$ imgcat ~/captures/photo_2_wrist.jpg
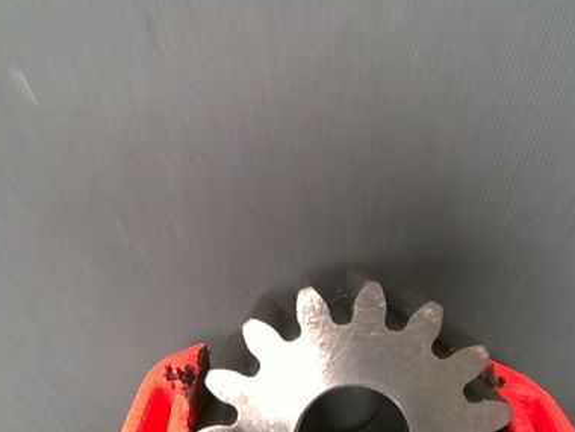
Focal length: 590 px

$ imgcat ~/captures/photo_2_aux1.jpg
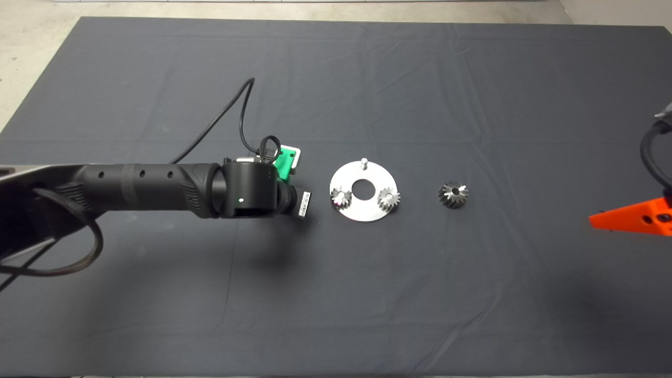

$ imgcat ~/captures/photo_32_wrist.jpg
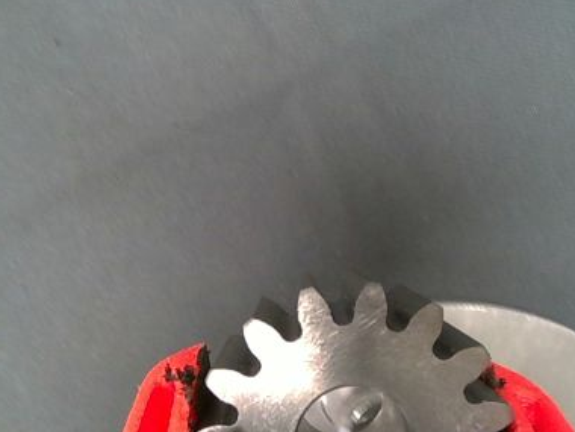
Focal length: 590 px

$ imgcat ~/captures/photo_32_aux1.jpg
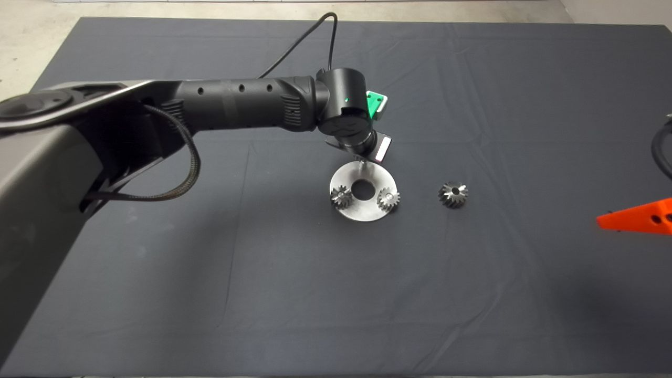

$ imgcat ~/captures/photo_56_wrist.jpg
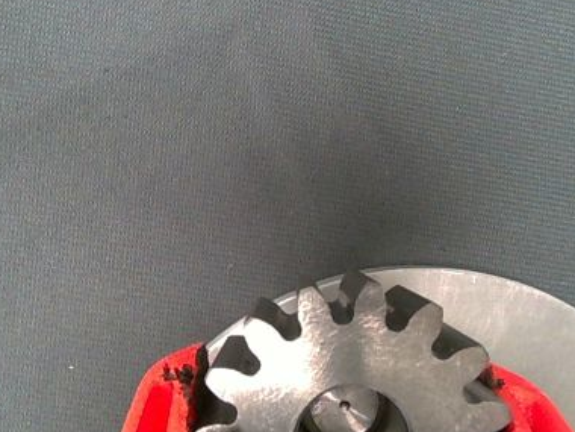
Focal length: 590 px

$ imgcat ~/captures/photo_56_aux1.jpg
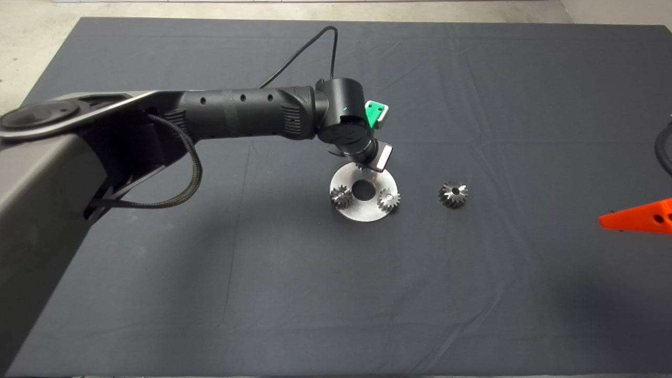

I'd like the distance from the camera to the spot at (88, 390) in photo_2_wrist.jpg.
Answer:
10.7 centimetres.
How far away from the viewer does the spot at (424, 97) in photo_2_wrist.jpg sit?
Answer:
10.5 centimetres.
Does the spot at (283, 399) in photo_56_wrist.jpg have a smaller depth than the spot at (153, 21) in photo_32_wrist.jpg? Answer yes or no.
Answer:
Yes.
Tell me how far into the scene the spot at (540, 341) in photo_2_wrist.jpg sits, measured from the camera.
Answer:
10.5 centimetres.
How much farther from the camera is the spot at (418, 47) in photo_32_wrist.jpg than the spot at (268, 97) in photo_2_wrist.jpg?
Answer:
3.9 centimetres.
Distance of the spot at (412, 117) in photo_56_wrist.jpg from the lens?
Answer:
13.1 centimetres.
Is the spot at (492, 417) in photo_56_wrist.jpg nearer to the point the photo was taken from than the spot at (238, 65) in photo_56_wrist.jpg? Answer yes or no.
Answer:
Yes.
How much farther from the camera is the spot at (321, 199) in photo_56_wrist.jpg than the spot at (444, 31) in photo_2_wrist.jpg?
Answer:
2.3 centimetres.
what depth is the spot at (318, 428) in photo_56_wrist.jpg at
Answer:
8.9 centimetres.
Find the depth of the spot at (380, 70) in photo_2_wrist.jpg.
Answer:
10.5 centimetres.
